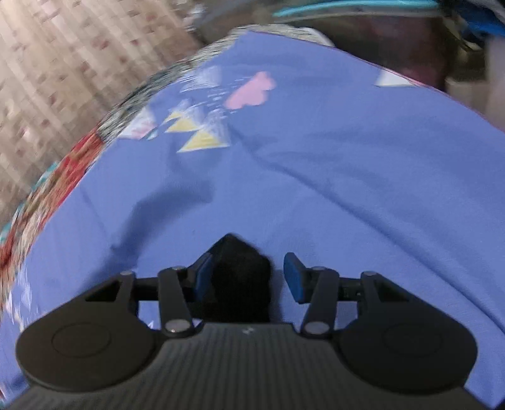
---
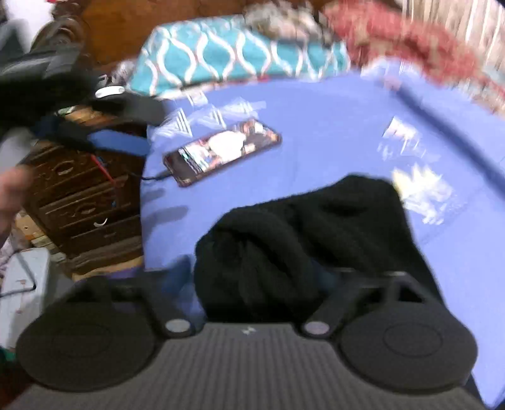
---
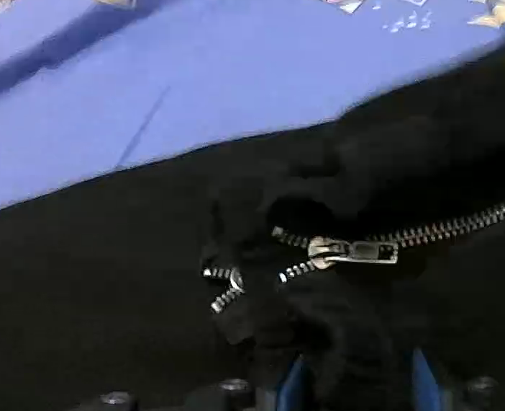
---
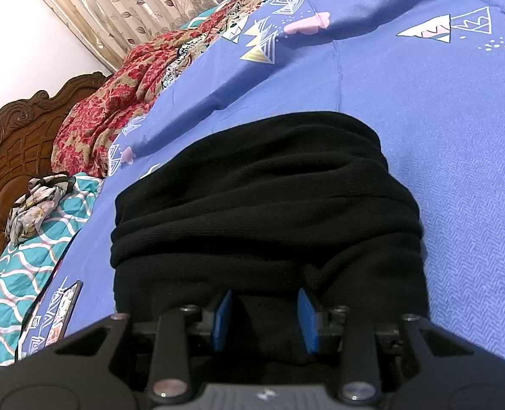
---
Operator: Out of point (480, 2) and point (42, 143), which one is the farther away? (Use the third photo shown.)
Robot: Looks like point (42, 143).
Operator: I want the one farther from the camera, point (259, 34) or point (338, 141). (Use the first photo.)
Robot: The more distant is point (259, 34).
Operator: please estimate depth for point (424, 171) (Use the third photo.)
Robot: Point (424, 171) sits about 6 in away.
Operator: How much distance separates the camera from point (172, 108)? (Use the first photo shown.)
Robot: That's 17 in.
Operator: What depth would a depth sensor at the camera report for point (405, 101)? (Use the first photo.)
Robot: I'd estimate 11 in.
